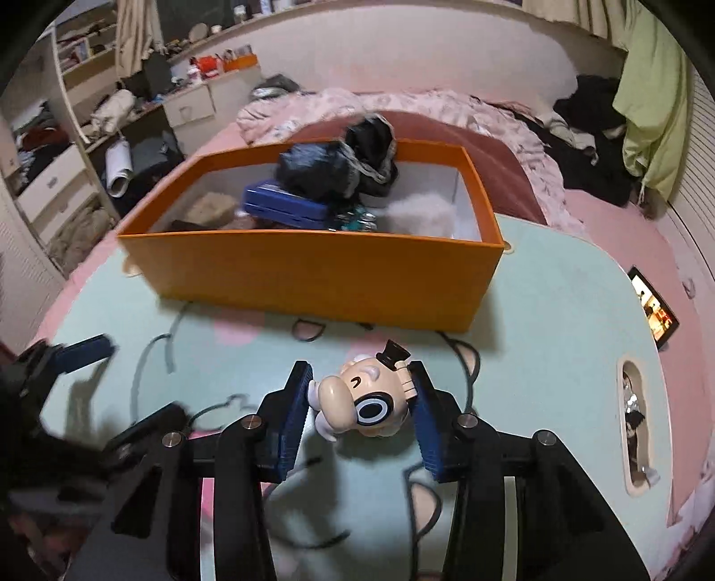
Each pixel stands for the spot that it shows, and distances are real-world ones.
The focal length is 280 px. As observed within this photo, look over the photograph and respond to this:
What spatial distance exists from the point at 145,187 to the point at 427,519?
1.88 meters

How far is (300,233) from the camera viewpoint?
11.3 cm

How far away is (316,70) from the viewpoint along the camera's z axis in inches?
40.24

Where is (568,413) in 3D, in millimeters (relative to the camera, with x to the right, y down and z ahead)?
(123, 66, 114)

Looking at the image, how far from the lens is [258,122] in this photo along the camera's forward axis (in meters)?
0.84

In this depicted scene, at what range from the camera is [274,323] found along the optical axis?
164 millimetres

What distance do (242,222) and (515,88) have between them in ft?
4.43

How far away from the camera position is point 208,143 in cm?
92.2

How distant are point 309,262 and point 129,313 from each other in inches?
7.11

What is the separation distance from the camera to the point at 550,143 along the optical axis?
0.68 metres

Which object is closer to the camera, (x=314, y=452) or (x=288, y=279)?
(x=314, y=452)

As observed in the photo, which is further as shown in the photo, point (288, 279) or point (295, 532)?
point (288, 279)

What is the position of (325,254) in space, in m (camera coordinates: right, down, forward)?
(-0.014, -0.020, 0.121)

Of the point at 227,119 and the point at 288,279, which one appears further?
the point at 227,119

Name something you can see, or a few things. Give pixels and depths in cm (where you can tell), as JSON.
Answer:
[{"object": "lit phone", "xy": [655, 309]}, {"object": "orange box", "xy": [313, 277], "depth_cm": 13.5}]

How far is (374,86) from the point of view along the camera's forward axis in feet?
3.42

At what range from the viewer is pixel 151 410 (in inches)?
4.90

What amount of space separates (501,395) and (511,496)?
57 millimetres
